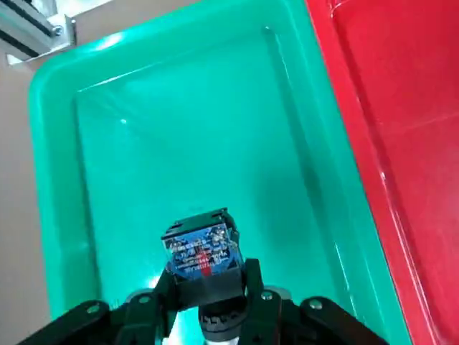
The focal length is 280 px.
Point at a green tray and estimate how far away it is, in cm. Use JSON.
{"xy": [199, 109], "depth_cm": 25.7}
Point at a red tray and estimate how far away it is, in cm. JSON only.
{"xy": [391, 52], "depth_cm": 23.0}
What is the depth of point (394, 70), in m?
0.228
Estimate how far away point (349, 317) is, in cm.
9.4
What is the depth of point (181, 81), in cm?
26.3
